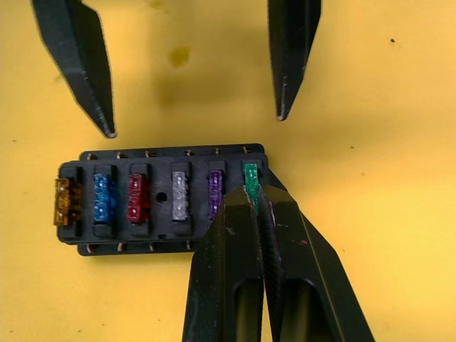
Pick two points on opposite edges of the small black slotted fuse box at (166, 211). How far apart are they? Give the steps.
Actual span ≈ 4.9 cm
Opposite edges: (163, 147), (168, 251)
Span in the image = √((168 - 163)² + (251 - 147)²) = 104 px
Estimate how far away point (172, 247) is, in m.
0.129
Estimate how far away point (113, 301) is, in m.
0.134
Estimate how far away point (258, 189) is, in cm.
9.8
